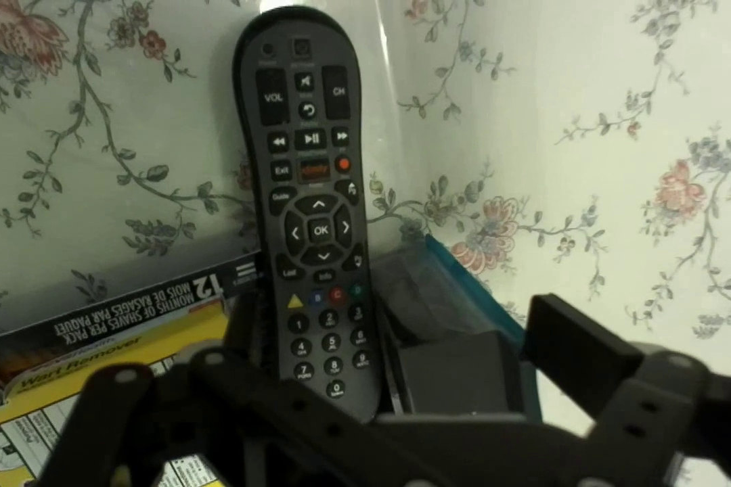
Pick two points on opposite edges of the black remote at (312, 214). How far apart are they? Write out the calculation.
Physical size ~ 4.5 cm
Edge pixels: (257, 219), (364, 210)
Size in pixels = sqrt((364 - 257)**2 + (219 - 210)**2) = 107 px
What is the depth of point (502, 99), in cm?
24.0
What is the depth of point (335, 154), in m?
0.202
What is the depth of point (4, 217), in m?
0.209
